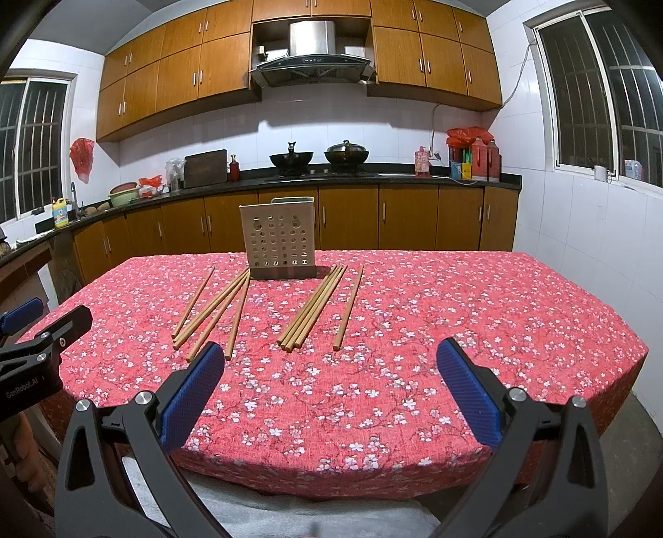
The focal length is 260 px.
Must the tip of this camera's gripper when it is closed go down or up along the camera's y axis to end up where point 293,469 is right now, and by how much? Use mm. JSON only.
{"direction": "down", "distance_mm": 116}

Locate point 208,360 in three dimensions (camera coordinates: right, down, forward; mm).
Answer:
(-51, 38, 93)

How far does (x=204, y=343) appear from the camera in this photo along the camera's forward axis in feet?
0.952

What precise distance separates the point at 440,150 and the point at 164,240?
2.345 m

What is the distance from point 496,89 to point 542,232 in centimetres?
124.0

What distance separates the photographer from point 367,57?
1.530m

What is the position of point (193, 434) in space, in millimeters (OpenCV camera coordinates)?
(-121, 146, 166)

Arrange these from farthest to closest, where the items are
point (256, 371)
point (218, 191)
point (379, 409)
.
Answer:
point (218, 191) > point (256, 371) > point (379, 409)

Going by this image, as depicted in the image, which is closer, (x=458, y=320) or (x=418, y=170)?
(x=458, y=320)

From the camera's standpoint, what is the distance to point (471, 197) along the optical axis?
5.051 feet

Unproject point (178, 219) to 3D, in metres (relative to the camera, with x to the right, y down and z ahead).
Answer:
(-1.046, -0.339, 1.513)

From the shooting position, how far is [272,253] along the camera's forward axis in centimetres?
45.7

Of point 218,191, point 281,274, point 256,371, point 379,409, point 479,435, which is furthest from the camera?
point 218,191

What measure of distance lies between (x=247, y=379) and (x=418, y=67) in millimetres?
2078

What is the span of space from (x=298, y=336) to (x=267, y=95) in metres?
2.137

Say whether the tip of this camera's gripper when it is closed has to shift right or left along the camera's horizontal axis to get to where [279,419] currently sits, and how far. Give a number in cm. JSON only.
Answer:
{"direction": "left", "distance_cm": 4.7}

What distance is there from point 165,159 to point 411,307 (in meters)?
2.452

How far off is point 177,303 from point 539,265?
2.721 feet

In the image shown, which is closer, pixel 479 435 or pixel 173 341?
pixel 479 435

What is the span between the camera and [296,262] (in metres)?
0.470

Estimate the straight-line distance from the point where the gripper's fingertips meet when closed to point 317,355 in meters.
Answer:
0.159

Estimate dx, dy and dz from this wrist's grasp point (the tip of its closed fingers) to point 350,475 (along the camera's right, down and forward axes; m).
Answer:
(0.013, 0.120, 0.017)

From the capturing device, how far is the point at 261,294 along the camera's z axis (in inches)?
16.31

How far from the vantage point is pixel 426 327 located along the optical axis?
0.316 m

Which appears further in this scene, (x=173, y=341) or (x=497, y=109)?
(x=497, y=109)

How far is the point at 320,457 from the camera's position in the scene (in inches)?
6.24

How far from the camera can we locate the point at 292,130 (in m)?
1.848
